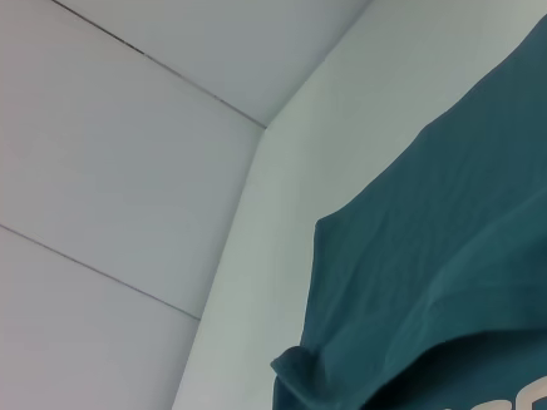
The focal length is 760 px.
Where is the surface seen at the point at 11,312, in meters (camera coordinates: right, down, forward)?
(-0.325, 0.136, 0.980)

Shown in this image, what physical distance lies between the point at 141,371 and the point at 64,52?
0.491 metres

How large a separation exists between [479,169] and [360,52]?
1.640ft

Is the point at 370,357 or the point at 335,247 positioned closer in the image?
the point at 370,357

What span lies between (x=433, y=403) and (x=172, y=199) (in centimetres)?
77.5

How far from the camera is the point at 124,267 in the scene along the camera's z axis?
107.7 cm

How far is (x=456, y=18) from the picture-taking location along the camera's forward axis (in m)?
0.765

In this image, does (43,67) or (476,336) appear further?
(43,67)

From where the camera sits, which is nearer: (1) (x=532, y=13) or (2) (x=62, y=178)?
(1) (x=532, y=13)

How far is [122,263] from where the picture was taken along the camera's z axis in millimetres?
1077

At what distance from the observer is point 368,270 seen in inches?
25.26

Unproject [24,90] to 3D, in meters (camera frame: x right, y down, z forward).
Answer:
(-0.347, -0.159, 1.118)

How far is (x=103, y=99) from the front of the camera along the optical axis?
1174 millimetres

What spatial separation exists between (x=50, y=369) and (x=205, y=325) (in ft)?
0.674

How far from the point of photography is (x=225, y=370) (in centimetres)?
87.9

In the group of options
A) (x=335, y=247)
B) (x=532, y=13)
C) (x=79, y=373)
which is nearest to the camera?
(x=532, y=13)

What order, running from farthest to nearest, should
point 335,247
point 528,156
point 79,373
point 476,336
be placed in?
point 79,373
point 335,247
point 528,156
point 476,336

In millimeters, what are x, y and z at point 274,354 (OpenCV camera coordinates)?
(0, 150, 760)

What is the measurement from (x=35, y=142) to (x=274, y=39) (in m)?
0.375

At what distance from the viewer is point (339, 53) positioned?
112.3cm

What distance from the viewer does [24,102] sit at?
1.111 metres

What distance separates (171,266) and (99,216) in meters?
0.121

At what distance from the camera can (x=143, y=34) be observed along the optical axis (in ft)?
3.933
